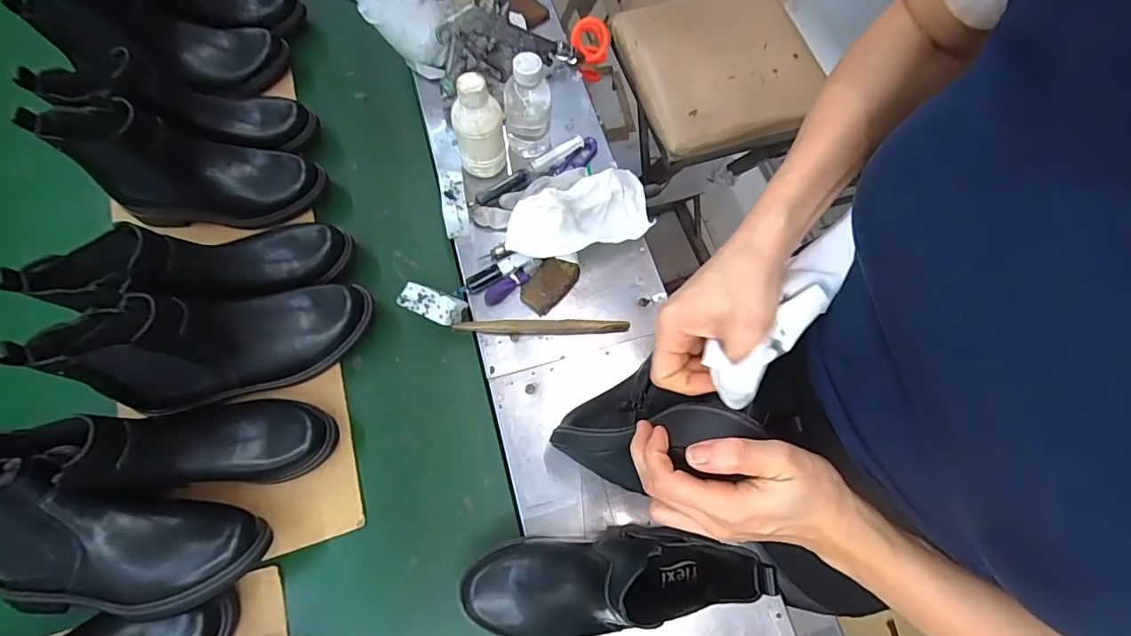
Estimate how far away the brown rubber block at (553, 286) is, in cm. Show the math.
Opposite edges: (575, 262), (533, 312)
Real size ≈ 7.6 cm
Size in the image = √((575 − 533)² + (312 − 262)²) = 65 px
Focal length ≈ 500 px
Depth = focal length × real size / size in the image = 500 × 7.6 / 65 = 58.5 cm
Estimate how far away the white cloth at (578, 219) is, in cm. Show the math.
Opposite edges: (505, 233), (645, 198)
Real size ≈ 16.8 cm
Size in the image = √((645 − 505)² + (233 − 198)²) = 144 px
Depth = focal length × real size / size in the image = 500 × 16.8 / 144 = 58.3 cm
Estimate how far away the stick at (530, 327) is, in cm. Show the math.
Opposite edges: (451, 326), (630, 326)
Real size ≈ 20.4 cm
Size in the image = 630 − 451 = 179 px
Depth = focal length × real size / size in the image = 500 × 20.4 / 179 = 57.0 cm
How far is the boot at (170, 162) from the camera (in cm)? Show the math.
Opposite edges: (15, 114), (308, 209)
Real size ≈ 37.0 cm
Size in the image = √((308 − 15)² + (209 − 114)²) = 308 px
Depth = focal length × real size / size in the image = 500 × 37.0 / 308 = 60.1 cm
